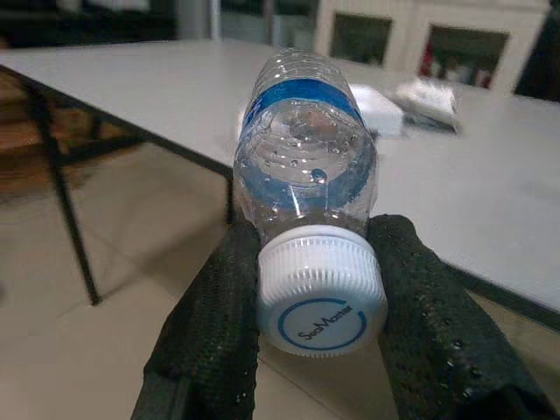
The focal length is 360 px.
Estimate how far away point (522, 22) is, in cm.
99.2
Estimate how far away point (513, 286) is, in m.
0.236
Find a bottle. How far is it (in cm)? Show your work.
Pixel: (306, 157)
Opposite edges: (242, 207), (374, 198)
Size in pixels = √((374 − 242)² + (207 − 198)²) = 132 px
True size ≈ 3.9 cm
Depth = focal length × true size / size in pixels = 360 × 3.9 / 132 = 10.6 cm
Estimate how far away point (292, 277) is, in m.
0.070
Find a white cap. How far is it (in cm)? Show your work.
Pixel: (321, 295)
Opposite edges: (259, 290), (383, 290)
Size in pixels = 383 − 259 = 124 px
True size ≈ 2.5 cm
Depth = focal length × true size / size in pixels = 360 × 2.5 / 124 = 7.3 cm
